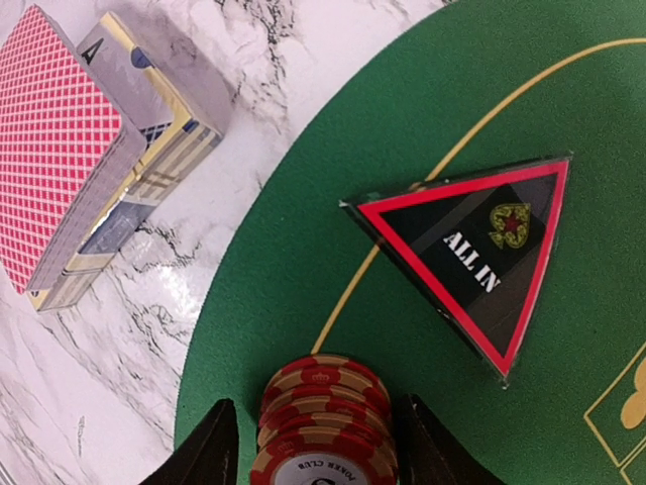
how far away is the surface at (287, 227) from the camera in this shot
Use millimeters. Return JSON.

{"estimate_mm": 99}

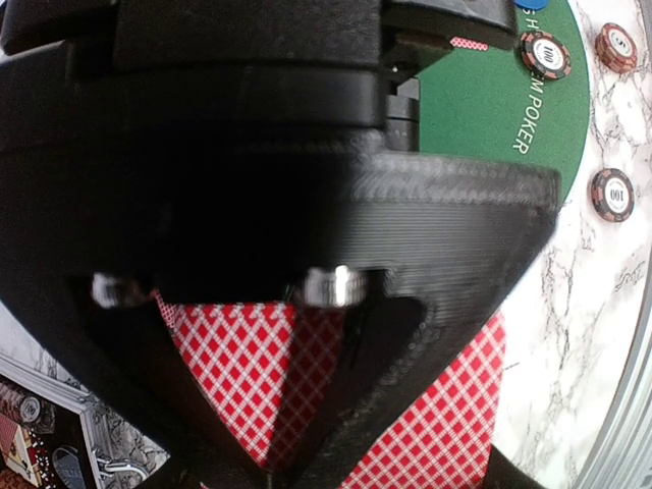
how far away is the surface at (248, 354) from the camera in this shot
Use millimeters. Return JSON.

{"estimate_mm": 57}

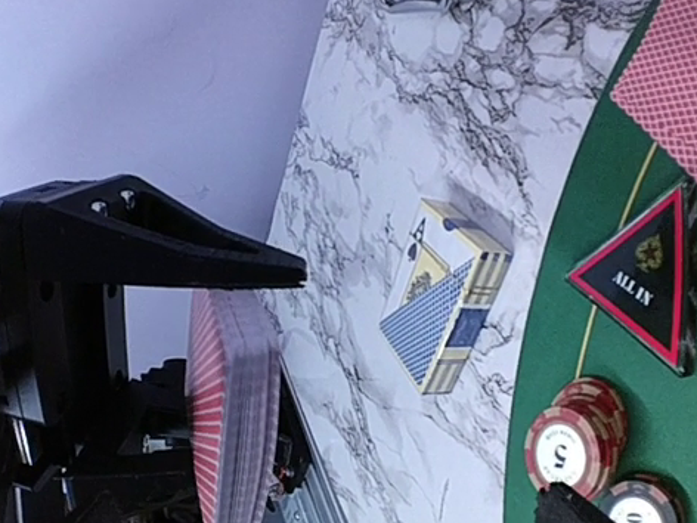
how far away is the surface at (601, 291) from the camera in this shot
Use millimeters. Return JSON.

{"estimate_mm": 180}

